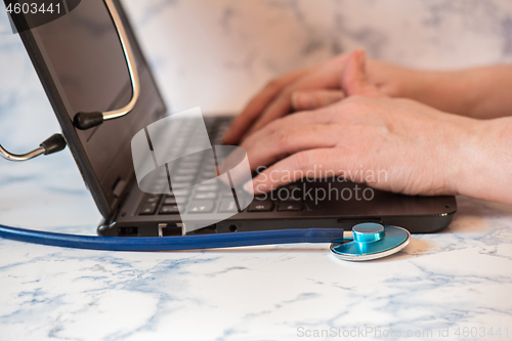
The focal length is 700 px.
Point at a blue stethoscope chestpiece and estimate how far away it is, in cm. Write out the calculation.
Position in the image: (372, 242)
Endpoints: (331, 251), (410, 235)
Size in pixels = √((410 - 331)² + (251 - 235)²) = 81 px
Actual size ≈ 4.5 cm
Depth = focal length × actual size / size in pixels = 700 × 4.5 / 81 = 38.9 cm
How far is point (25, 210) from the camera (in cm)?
49.6
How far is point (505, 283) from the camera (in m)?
0.37
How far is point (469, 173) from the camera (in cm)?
42.7
